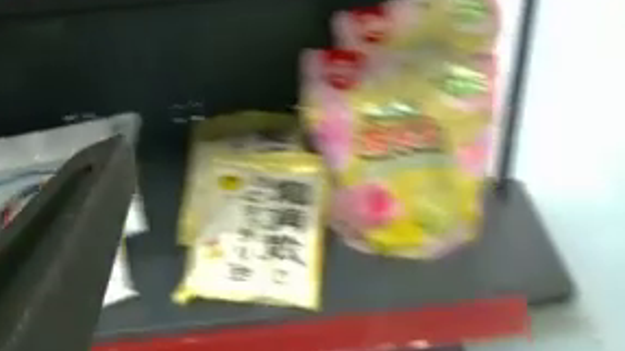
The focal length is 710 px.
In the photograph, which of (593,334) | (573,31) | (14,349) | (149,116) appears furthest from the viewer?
(573,31)

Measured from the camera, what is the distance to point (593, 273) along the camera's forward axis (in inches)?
50.91

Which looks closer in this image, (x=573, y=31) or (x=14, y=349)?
(x=14, y=349)

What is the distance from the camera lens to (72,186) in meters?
0.109

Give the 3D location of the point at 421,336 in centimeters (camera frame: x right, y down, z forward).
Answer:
(10.7, 15.7, 69.0)

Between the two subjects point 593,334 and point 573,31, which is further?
point 573,31

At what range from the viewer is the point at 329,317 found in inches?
26.55

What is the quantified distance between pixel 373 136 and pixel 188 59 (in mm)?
286

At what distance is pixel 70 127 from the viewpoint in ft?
2.597

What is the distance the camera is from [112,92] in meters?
0.849

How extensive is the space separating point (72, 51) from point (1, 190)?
172 mm

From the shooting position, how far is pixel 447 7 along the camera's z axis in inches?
27.25

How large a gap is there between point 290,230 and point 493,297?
0.684 feet

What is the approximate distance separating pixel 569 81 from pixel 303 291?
1195 millimetres

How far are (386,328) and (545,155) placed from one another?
94.2 cm

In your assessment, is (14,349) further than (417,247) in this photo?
No

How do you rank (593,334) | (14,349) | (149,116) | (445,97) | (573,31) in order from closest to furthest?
(14,349) < (445,97) < (149,116) < (593,334) < (573,31)

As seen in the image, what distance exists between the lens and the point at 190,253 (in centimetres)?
71.3

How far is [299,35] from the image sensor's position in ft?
2.707

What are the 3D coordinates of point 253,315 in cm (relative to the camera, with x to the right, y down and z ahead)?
(-5.3, 13.2, 67.6)

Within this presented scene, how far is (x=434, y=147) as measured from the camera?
0.642 m

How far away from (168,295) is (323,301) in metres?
0.149

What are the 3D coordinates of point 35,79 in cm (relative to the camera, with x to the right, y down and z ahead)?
(-30.9, -10.7, 82.9)
